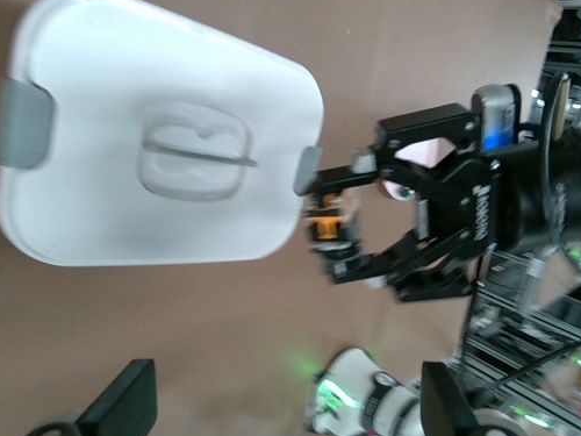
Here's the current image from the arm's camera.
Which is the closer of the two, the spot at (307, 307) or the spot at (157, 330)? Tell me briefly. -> The spot at (157, 330) is closest.
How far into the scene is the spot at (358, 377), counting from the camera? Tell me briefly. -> Depth: 98.6 cm.
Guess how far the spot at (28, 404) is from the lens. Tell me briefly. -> About 58.7 cm.
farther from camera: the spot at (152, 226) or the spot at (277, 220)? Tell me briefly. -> The spot at (277, 220) is deeper.
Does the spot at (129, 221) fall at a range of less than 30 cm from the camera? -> no
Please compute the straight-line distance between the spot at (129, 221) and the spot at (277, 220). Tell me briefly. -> roughly 18.1 cm
